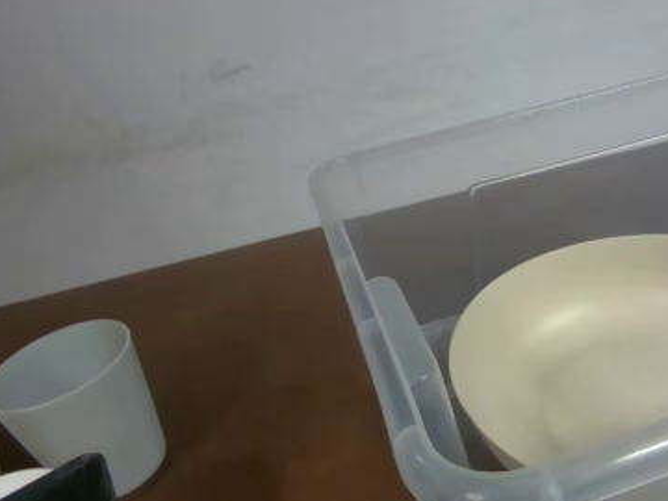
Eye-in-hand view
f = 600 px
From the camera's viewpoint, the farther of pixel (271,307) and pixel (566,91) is pixel (566,91).
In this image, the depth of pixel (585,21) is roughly twenty-two inches.
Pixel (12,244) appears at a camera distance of twenty-four inches.
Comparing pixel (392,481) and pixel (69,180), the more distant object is pixel (69,180).
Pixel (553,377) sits twelve inches from the camera.
